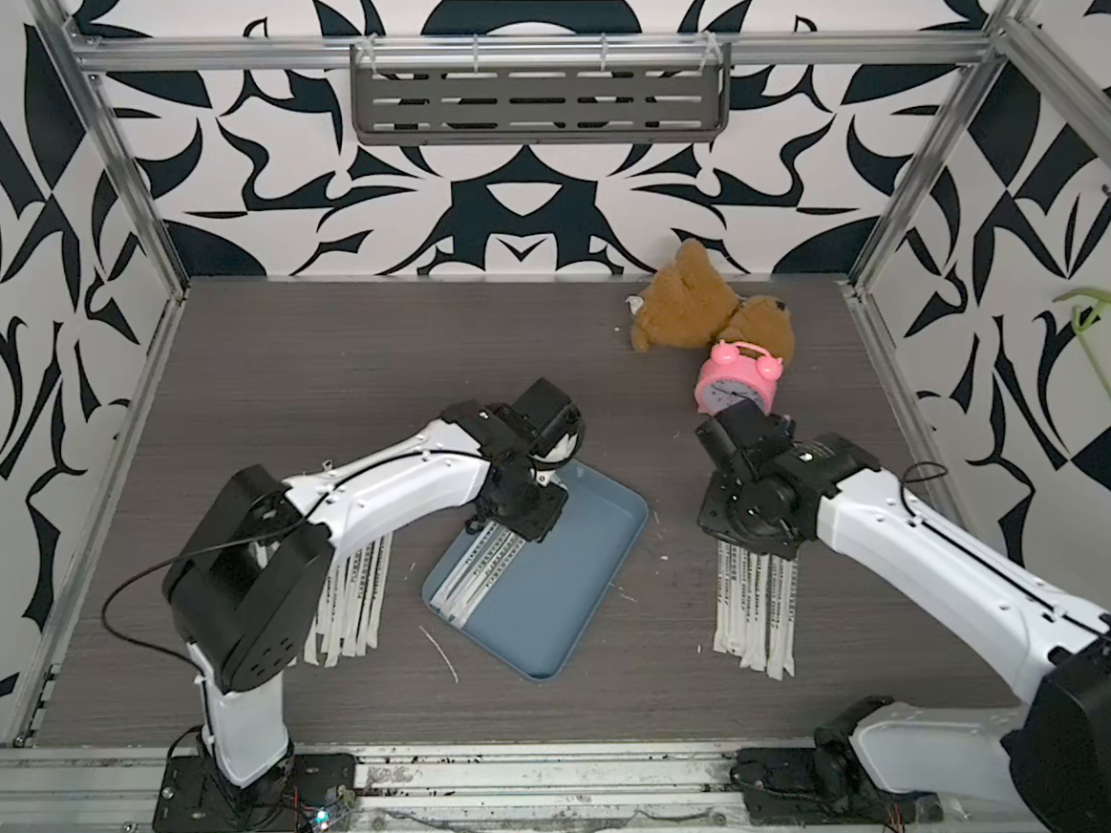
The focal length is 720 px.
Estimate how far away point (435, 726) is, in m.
0.803
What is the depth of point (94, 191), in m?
1.040
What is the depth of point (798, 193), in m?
1.151
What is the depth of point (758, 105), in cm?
103.5
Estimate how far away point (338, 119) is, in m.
1.042
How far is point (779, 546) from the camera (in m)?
0.747
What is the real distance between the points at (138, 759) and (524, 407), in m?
0.572
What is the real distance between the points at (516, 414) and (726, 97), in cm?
51.9
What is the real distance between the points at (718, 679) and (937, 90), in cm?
84.3
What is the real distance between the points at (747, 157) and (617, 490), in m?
0.552
